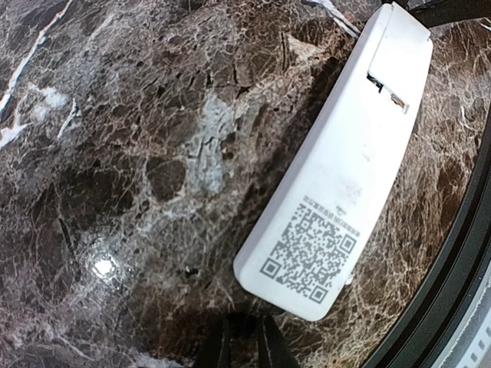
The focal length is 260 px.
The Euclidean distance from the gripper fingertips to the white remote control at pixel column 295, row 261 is 4 cm.
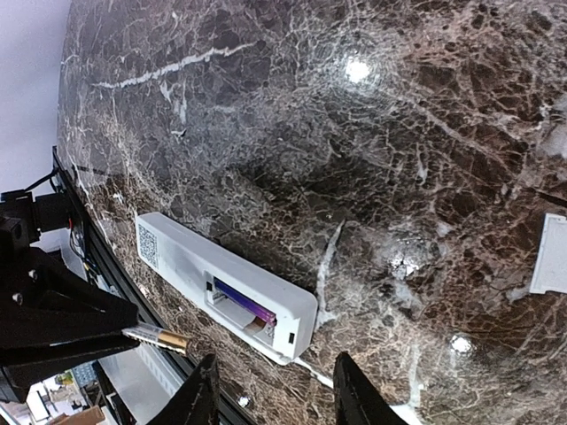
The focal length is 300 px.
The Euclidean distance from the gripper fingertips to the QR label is 14 cm.
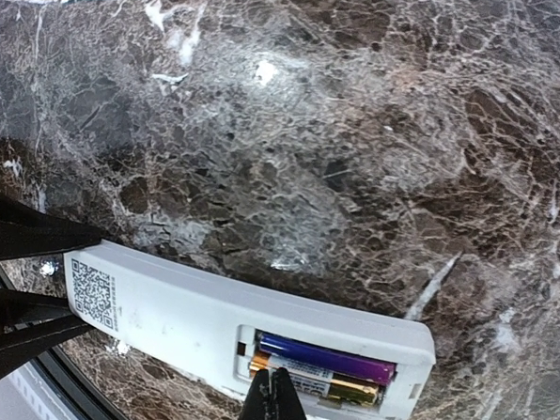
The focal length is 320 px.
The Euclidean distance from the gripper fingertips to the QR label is 8 cm.
